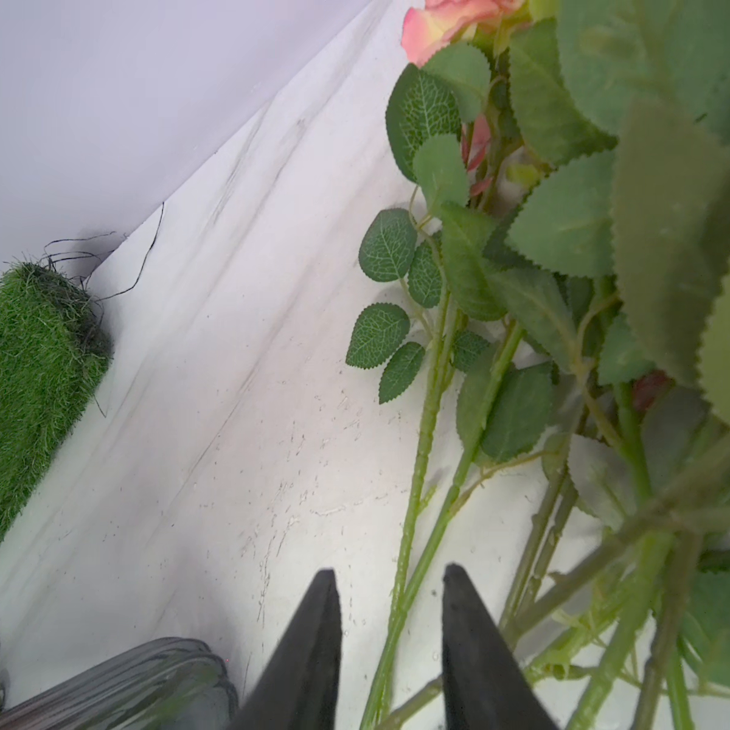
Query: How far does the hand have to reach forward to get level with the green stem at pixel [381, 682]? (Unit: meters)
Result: 0.041
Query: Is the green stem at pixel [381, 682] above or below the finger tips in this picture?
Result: below
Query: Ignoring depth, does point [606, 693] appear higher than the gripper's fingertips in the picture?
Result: no
